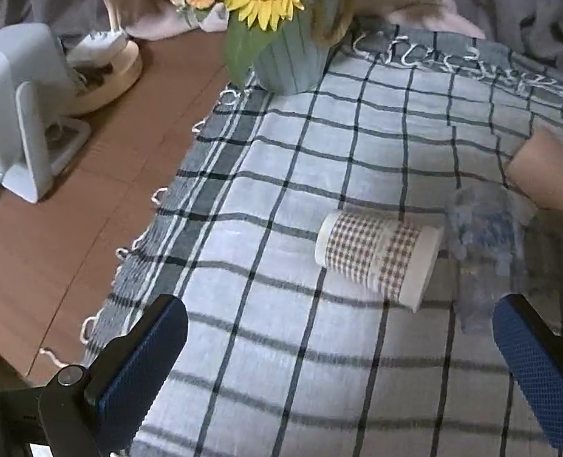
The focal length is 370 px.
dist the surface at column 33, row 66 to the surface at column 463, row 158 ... 514 mm
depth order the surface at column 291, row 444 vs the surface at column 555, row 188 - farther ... the surface at column 555, row 188
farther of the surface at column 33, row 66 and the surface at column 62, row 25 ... the surface at column 62, row 25
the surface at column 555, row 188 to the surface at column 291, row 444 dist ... 344 mm
